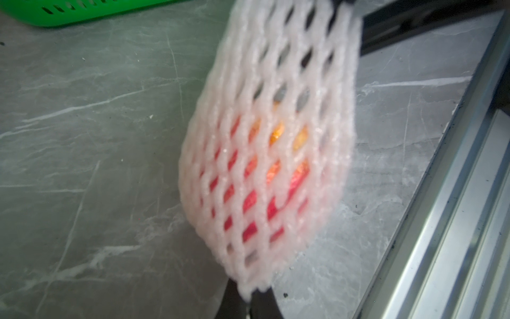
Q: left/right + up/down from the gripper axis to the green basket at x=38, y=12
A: left 15.0 cm, up 11.7 cm
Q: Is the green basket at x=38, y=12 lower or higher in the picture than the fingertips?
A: higher
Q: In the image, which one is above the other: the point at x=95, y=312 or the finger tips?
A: the finger tips
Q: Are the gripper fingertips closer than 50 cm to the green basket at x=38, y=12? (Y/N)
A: Y
